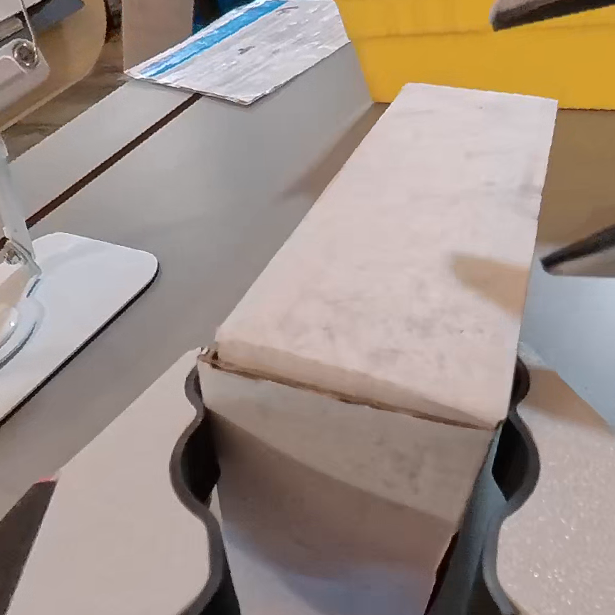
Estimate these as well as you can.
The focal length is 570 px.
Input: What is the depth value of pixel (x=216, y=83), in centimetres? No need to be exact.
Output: 66 centimetres, roughly.
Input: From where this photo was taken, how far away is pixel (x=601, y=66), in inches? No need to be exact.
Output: Depth: 14 inches.
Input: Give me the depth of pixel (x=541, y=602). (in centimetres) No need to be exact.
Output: Roughly 6 centimetres from the viewpoint.
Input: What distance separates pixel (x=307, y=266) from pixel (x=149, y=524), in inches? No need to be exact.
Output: Somewhere around 2 inches.
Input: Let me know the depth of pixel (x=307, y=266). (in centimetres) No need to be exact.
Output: Looks like 12 centimetres.
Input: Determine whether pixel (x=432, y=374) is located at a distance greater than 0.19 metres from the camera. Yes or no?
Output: no
